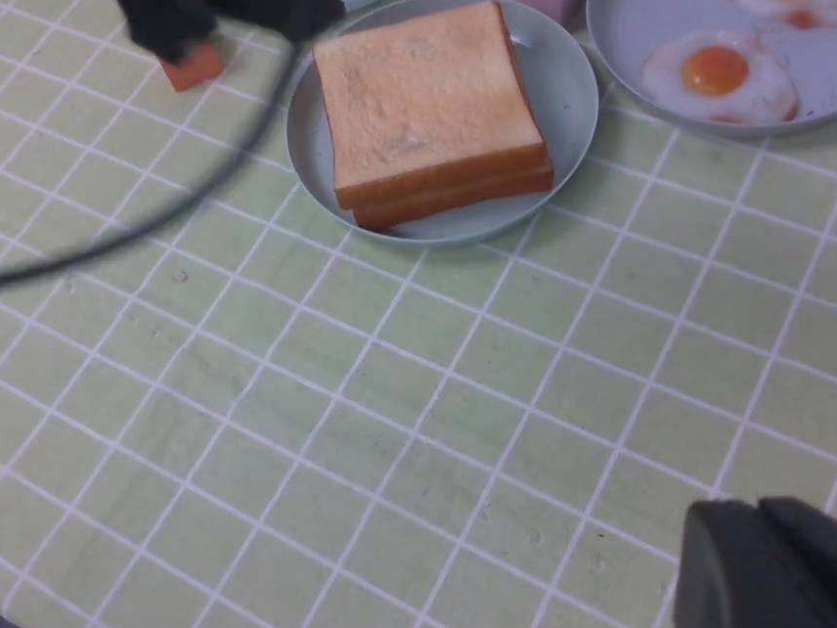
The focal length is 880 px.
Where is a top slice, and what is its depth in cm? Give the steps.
Pixel: (424, 99)
Edges: (330, 127), (520, 82)
Apparent size = sqrt((520 - 330)^2 + (127 - 82)^2) = 195 px
Real size: about 11.0 cm
Distance from the camera = focal length * real size / apparent size = 880 * 11.0 / 195 = 49.6 cm
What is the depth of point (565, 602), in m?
0.42
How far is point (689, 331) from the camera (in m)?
0.46
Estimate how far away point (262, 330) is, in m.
0.51
